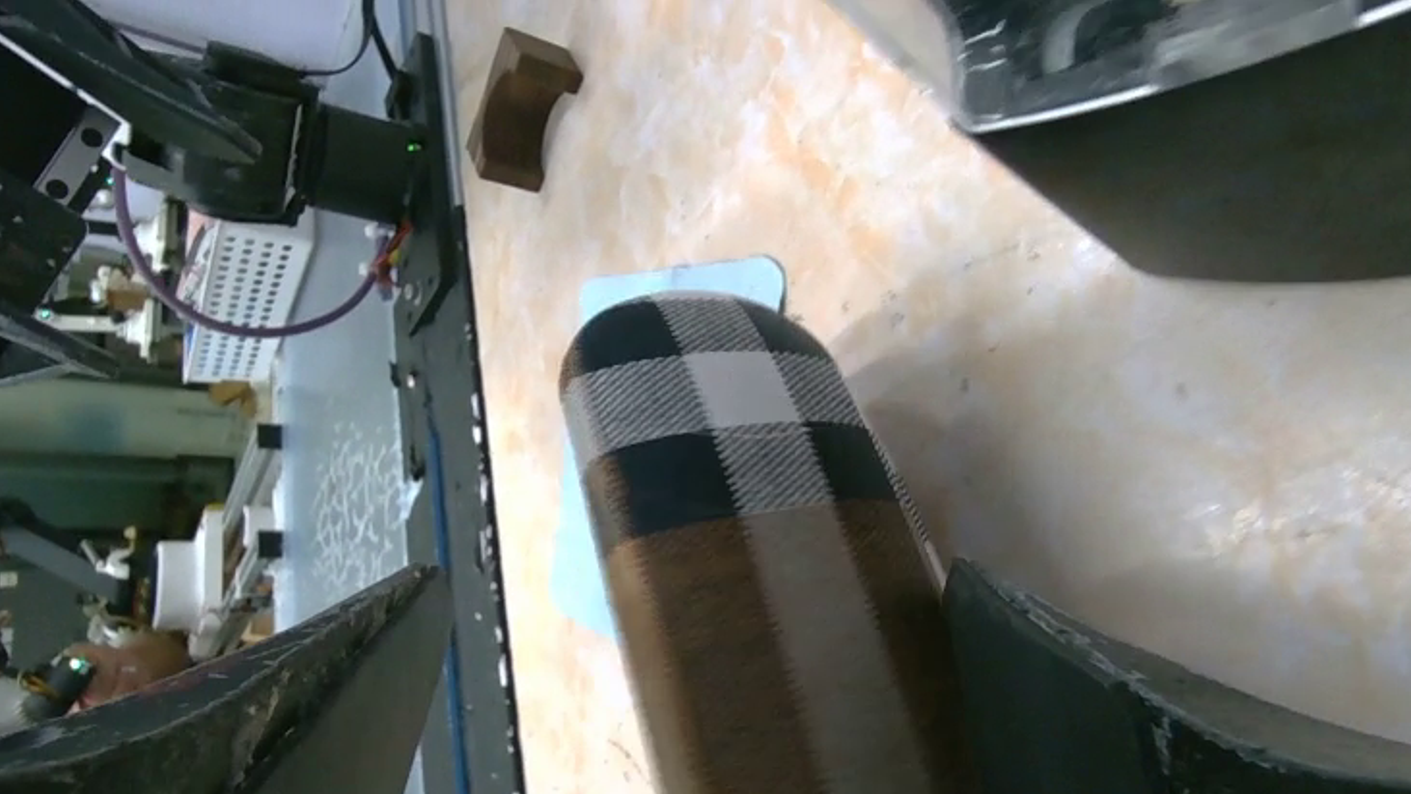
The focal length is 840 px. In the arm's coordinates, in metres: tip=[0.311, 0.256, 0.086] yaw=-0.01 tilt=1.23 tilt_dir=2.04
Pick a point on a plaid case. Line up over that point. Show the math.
Plaid case: pixel (769, 615)
Where the gripper would land: (696, 580)
Error right in the picture ≈ 0.019 m
Error up in the picture ≈ -0.005 m
Picture right, in the arm's axes = (cos(yaw), sin(yaw)) = (cos(-0.01), sin(-0.01)) = (1.000, -0.010)
Picture up, in the arm's axes = (-sin(yaw), cos(yaw)) = (0.010, 1.000)
Move = error right · picture right + error up · picture up = 0.019 · (1.000, -0.010) + (-0.005) · (0.010, 1.000) = (0.019, -0.005) m
Goal = tip + move = (0.311, 0.256) + (0.019, -0.005) = (0.330, 0.251) m
Length of the move = √(0.019² + (-0.005)²) = 0.01965 m
Already lined up (within 0.02 m)? 0.01965 < 0.02, so yes
